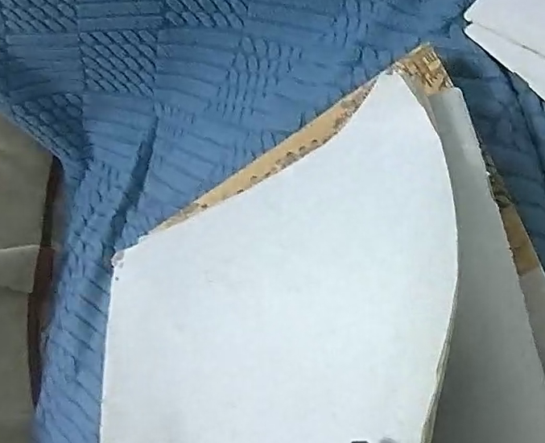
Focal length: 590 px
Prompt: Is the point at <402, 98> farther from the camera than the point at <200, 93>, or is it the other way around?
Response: The point at <200, 93>.

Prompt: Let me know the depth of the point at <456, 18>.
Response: Approximately 0.320 m.

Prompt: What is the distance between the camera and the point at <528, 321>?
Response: Approximately 0.182 m.

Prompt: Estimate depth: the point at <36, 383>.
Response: Approximately 0.448 m.

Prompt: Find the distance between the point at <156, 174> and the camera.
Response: Approximately 0.454 m.

